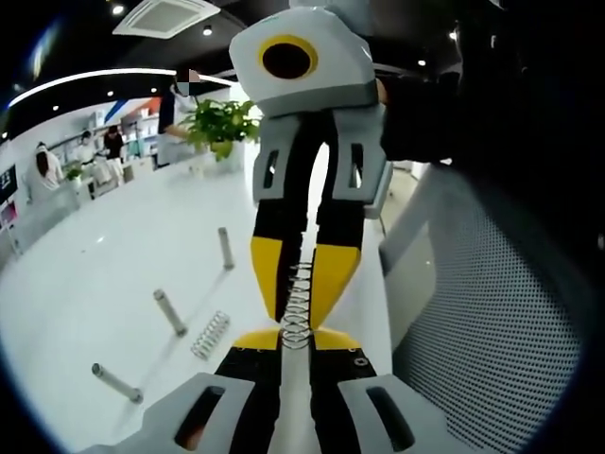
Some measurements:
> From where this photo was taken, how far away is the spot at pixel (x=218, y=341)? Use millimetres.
161 mm
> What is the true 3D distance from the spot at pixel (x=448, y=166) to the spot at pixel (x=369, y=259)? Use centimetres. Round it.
18 cm
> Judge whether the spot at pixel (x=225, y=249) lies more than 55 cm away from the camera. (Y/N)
N
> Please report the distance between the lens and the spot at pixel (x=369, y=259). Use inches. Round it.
11 in
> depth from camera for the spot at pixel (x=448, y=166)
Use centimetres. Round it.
20 cm
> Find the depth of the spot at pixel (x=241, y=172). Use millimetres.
758 mm
